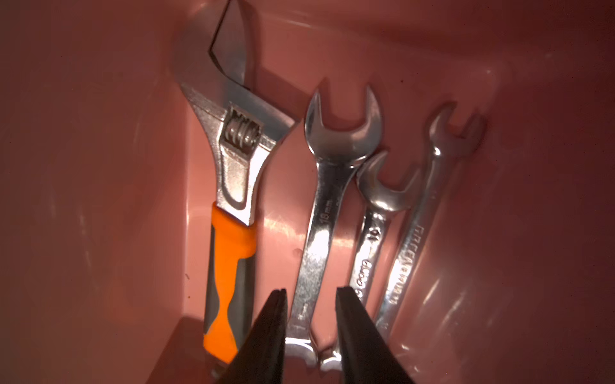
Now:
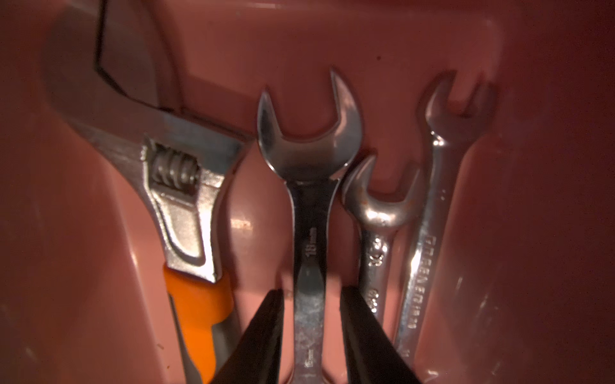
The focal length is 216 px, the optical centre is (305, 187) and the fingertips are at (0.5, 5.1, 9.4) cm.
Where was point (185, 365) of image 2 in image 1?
[208, 290]
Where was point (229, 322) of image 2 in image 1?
[252, 261]
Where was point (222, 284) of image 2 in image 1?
[253, 228]
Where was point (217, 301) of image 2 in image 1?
[247, 240]
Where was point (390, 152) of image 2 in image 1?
[399, 153]
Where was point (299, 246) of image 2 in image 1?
[317, 213]
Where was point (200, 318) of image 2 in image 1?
[231, 250]
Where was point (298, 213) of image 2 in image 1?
[321, 186]
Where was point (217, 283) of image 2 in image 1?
[250, 227]
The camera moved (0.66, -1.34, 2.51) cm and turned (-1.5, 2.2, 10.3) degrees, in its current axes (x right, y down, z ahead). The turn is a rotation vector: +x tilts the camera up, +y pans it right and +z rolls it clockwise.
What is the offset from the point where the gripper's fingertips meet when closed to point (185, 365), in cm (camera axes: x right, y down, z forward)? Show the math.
Match in image 1: (208, 290)
Lens distortion: small
Corrected for the turn = (208, 290) rotated by (1.5, -2.2, -10.3) degrees = (219, 301)
Parallax in y = 301 - 365 = -64 px
Pixels from centre = 301 - 187 = 114 px
Depth = (focal length * move down - pixels from centre * move ahead) / parallax = (216 * (-1.34) - 114 * 2.51) / (-64) = (-289.44 - 286.14) / (-64) = -575.58 / (-64) = 9.0 cm
Right of the camera ~ -5.0 cm
Down from the camera ~ 6.9 cm
Offset = (right, down, depth) - fingertips = (-5.0, 6.9, 9.0) - (0.5, 5.1, 9.4) = (-5.5, 1.8, -0.4) cm
Would closing now pinch that exact spot? no
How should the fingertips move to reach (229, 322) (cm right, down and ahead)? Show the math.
Match in image 1: (252, 261)
Lens distortion: small
Corrected for the turn = (252, 261) rotated by (1.5, -2.2, -10.3) degrees = (257, 264)
Parallax in y = 264 - 322 = -58 px
Pixels from centre = 264 - 187 = 77 px
Depth = (focal length * move down - pixels from centre * move ahead) / parallax = (216 * (-1.34) - 77 * 2.51) / (-58) = (-289.44 - 193.27) / (-58) = -482.71 / (-58) = 8.3 cm
Right of the camera ~ -2.9 cm
Down from the camera ~ 4.9 cm
Offset = (right, down, depth) - fingertips = (-2.9, 4.9, 8.3) - (0.5, 5.1, 9.4) = (-3.4, -0.2, -1.1) cm
Would closing now pinch that exact spot? maybe
